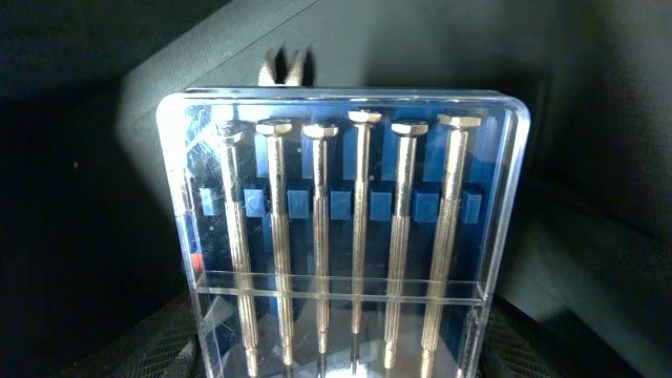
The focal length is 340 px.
(1) The point at (46, 143) is it farther from camera than the point at (229, 306)?
[A] Yes
[B] No
Solution: A
(2) The point at (460, 356) is it farther from camera than the point at (423, 33)?
[A] No
[B] Yes
Solution: A
(3) The point at (124, 227) is it farther from camera than the point at (385, 126)?
[A] No
[B] Yes
Solution: B
(4) How far back from the lens is the point at (233, 100)?
[A] 3.8 cm
[B] 6.7 cm
[C] 11.9 cm
[D] 2.1 cm
Solution: B
